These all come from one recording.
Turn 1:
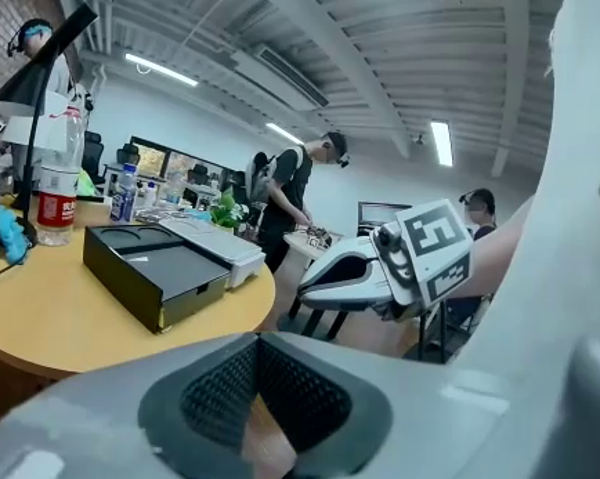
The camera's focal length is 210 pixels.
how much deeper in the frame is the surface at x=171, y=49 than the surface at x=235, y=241 1.52 m
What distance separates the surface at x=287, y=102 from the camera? 2.98 m
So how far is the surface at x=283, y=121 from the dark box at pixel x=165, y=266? 4.82 m
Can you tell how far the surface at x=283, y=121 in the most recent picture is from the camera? 4.31 m
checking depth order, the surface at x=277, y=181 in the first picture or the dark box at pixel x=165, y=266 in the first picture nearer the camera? the dark box at pixel x=165, y=266 in the first picture
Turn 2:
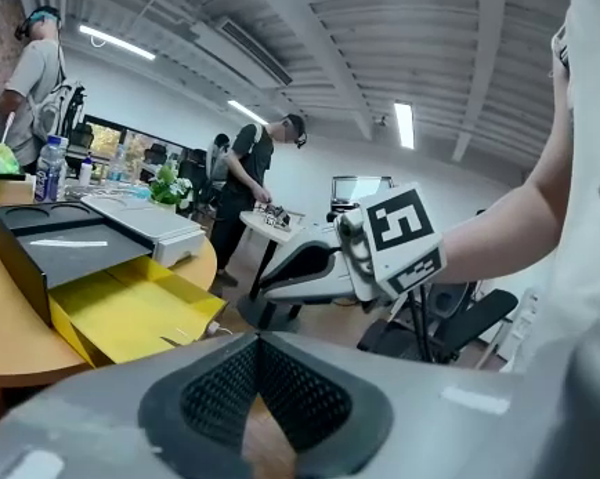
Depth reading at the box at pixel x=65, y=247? 0.19 m
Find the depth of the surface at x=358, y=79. 2.50 m
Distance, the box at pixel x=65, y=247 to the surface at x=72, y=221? 0.08 m
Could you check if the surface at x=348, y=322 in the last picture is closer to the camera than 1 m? no
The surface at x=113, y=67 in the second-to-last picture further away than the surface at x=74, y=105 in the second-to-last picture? yes
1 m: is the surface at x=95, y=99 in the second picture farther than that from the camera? yes
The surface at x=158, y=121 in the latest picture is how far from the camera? 3.05 m
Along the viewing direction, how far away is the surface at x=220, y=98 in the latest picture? 3.57 m
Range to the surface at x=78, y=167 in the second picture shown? 1.98 m
